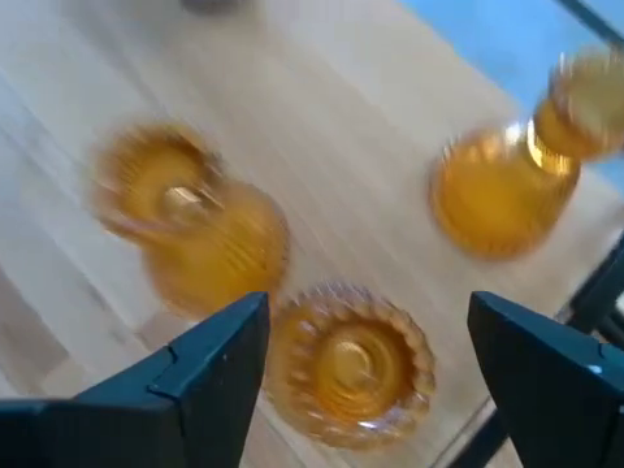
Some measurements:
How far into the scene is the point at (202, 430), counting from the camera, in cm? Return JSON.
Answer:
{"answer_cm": 6.7}
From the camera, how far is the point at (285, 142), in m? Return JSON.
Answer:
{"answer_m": 0.219}
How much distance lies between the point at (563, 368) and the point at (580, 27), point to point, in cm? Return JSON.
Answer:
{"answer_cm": 178.5}
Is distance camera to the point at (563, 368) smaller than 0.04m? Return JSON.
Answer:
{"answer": false}
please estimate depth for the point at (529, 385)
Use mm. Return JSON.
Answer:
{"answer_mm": 77}
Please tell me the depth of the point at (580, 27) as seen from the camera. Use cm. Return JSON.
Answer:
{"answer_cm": 141.3}
